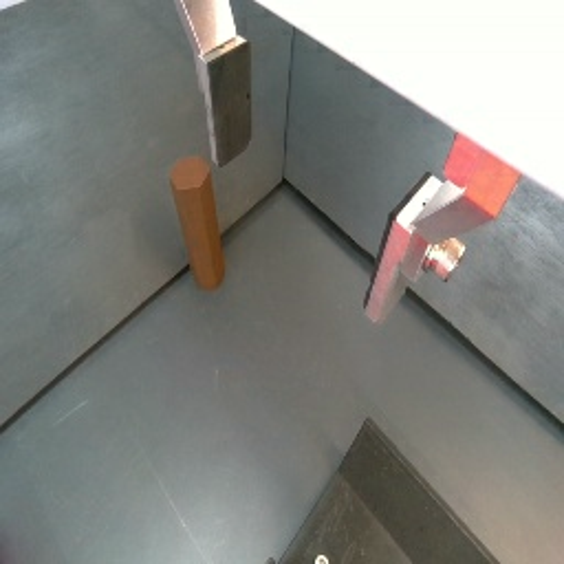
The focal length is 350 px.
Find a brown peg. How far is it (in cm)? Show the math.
Position in the image: (197, 225)
Edge pixels: (181, 226), (216, 220)
Span in pixels = sqrt((216 - 181)**2 + (226 - 220)**2) = 36 px
Real span ~ 3.0 cm
Depth = focal length * real span / span in pixels = 350 * 3.0 / 36 = 29.2 cm
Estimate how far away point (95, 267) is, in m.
0.309
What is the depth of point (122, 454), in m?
0.275
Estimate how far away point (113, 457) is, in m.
0.274
